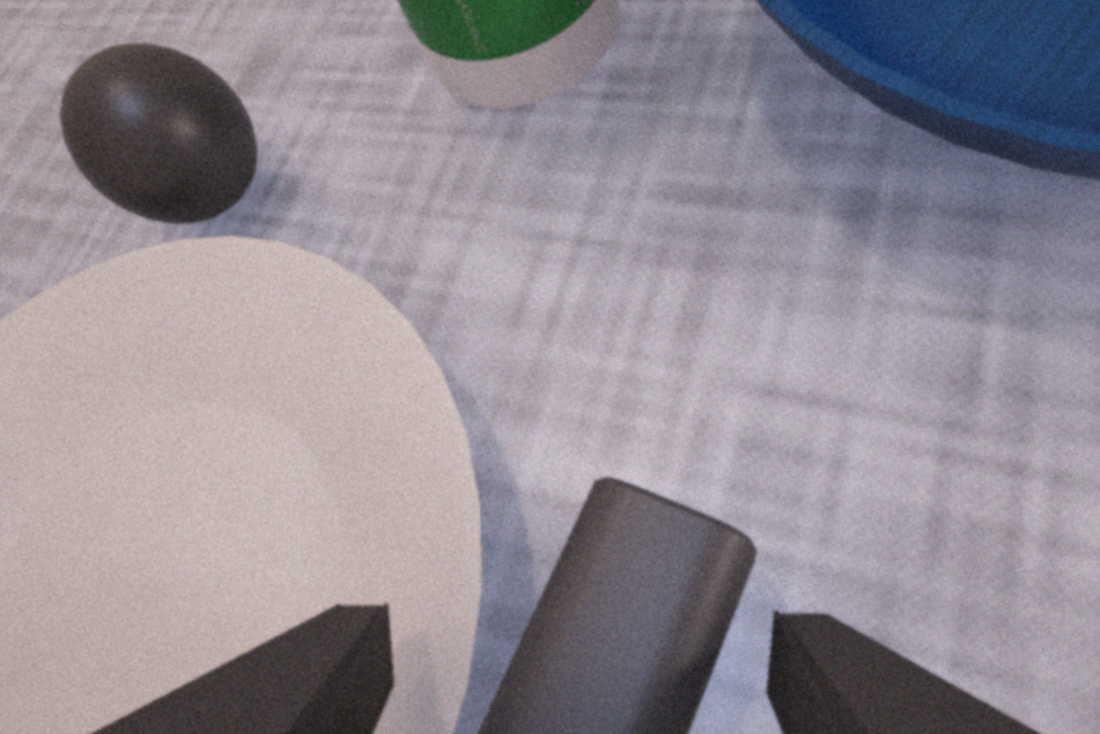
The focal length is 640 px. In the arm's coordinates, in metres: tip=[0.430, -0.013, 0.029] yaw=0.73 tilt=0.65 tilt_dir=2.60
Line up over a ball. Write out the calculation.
Ball: at (158, 134)
Going straight down, the gripper lands at: (598, 649)
Offset right in the picture ~ -0.097 m
Offset up in the picture ~ 0.109 m
Picture right, in the arm's axes = (cos(yaw), sin(yaw)) = (cos(0.73), sin(0.73)) = (0.745, 0.667)
Picture up, in the arm's axes = (-sin(yaw), cos(yaw)) = (-0.667, 0.745)
Move = offset right * picture right + offset up * picture up = -0.097 * (0.745, 0.667) + 0.109 * (-0.667, 0.745) = (-0.145, 0.017) m
New position = tip + move = (0.430, -0.013) + (-0.145, 0.017) = (0.285, 0.004) m
Distance to move = sqrt((-0.145)**2 + 0.017**2) = 0.146 m
Lined up before the move (within 0.02 m)? 0.146 >= 0.02, so no
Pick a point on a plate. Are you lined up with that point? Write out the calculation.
Plate: at (222, 500)
Going straight down, the gripper lands at: (598, 649)
Offset right in the picture ~ -0.085 m
Offset up in the picture ~ 0.030 m
Picture right, in the arm's axes = (cos(yaw), sin(yaw)) = (cos(0.73), sin(0.73)) = (0.745, 0.667)
Picture up, in the arm's axes = (-sin(yaw), cos(yaw)) = (-0.667, 0.745)
Move = offset right * picture right + offset up * picture up = -0.085 * (0.745, 0.667) + 0.030 * (-0.667, 0.745) = (-0.083, -0.034) m
New position = tip + move = (0.430, -0.013) + (-0.083, -0.034) = (0.347, -0.047) m
Distance to move = sqrt((-0.083)**2 + (-0.034)**2) = 0.090 m
Lined up (within 0.02 m)? 0.090 >= 0.02, so no
